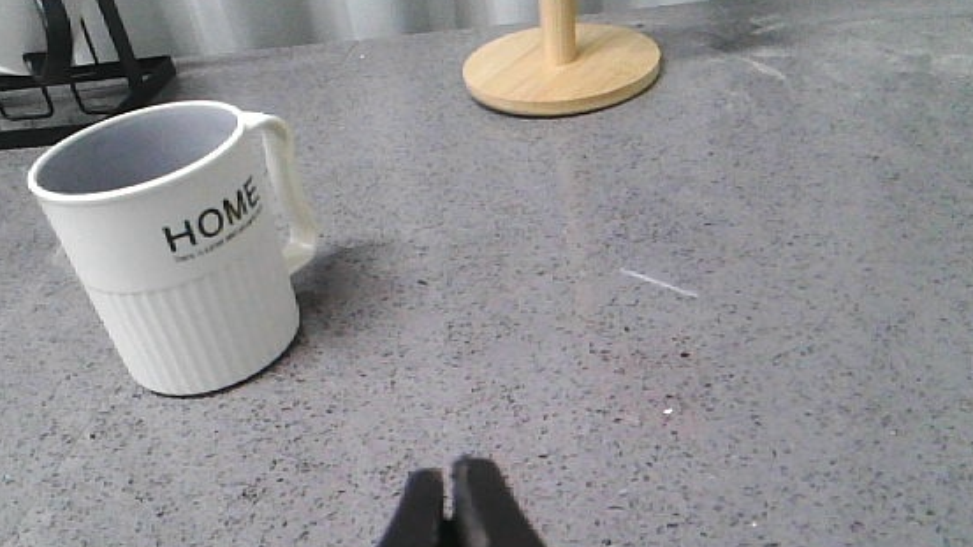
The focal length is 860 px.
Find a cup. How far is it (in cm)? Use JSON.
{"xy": [197, 250], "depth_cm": 32.1}
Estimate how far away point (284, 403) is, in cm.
34.2
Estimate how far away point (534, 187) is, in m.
0.46
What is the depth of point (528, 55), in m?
0.58
